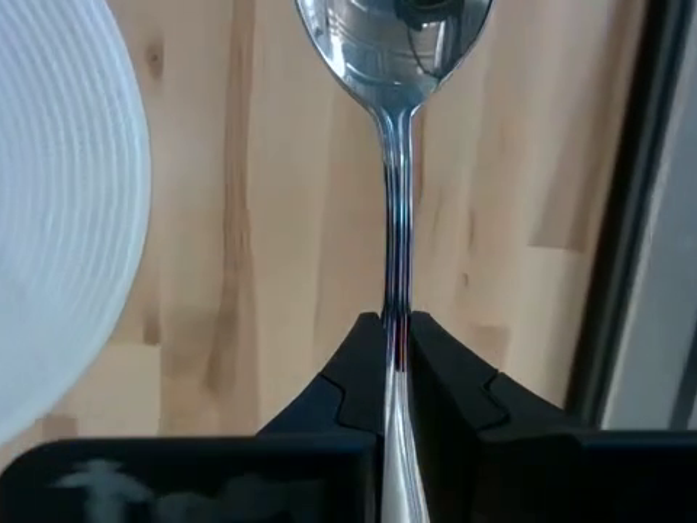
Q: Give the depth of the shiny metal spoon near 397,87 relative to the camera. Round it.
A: approx. 0.09 m
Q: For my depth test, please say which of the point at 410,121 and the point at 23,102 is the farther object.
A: the point at 23,102
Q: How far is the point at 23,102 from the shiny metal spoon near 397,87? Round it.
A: approx. 0.22 m
